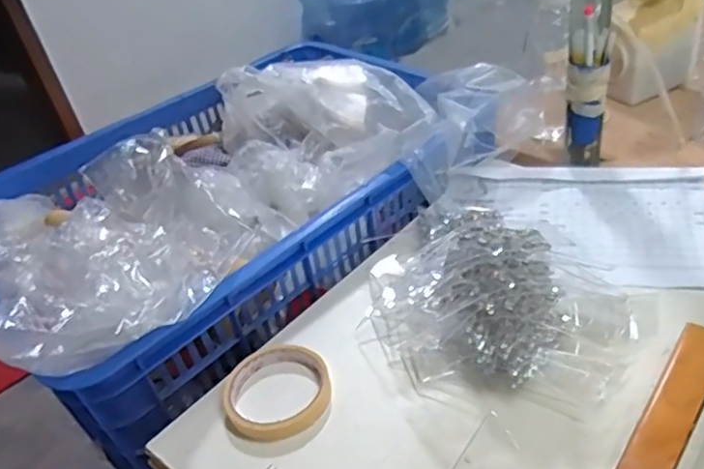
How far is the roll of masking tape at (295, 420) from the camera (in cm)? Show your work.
Endpoints: (221, 393), (331, 393)
Real size ≈ 9.4 cm
Size in pixels = 331 - 221 = 110 px
Focal length ≈ 610 px
Distance = focal length * real size / size in pixels = 610 * 9.4 / 110 = 52.1 cm
